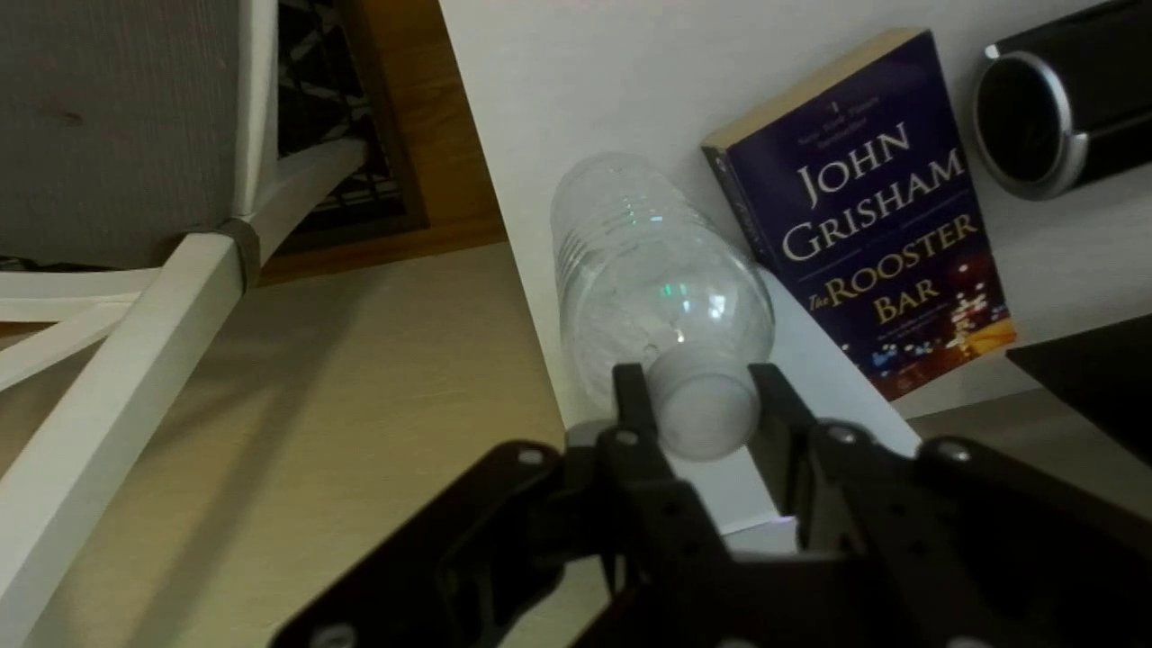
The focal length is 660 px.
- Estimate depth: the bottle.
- I'd estimate 0.189 m.
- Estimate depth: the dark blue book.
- I'd estimate 0.334 m.
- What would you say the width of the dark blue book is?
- I'd estimate 0.105 m.
